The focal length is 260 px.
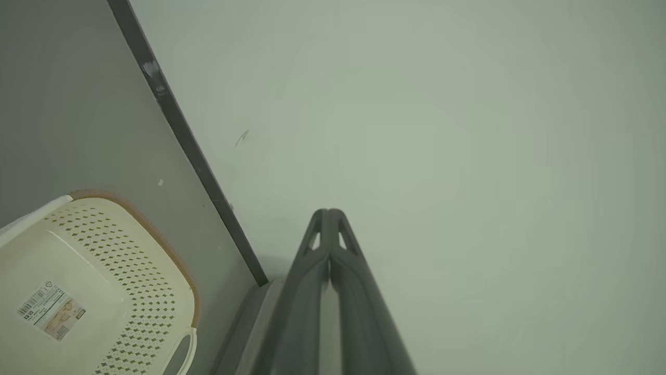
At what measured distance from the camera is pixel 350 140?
58.8 cm

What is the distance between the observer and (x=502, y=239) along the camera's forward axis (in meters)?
0.636

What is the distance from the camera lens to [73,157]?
0.408 m

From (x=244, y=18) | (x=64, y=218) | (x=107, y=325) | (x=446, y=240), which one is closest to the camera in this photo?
(x=64, y=218)

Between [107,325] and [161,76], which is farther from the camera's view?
[161,76]

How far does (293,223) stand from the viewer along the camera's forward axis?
0.730m

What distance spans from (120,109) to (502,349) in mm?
1272

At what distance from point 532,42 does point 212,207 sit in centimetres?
82.1

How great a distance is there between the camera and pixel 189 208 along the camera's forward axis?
646mm

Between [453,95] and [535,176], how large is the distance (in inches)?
10.24

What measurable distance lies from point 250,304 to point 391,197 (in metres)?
0.514

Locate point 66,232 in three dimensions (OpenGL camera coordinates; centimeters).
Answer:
(-39.4, -7.3, -36.1)

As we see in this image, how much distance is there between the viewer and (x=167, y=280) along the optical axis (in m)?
0.422

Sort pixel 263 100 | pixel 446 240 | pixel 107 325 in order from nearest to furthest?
pixel 107 325, pixel 263 100, pixel 446 240

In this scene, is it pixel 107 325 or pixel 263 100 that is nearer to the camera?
pixel 107 325

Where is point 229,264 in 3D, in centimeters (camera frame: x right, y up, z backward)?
(-30.9, -24.6, -76.9)

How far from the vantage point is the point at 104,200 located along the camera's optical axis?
0.320 metres

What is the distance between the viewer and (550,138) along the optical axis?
1.654ft

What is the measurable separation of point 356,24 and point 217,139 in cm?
41.6

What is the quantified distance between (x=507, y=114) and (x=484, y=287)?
1.619 ft

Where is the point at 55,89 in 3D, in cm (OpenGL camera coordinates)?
(-45.4, 15.4, -39.2)

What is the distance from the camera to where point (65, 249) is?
368 millimetres
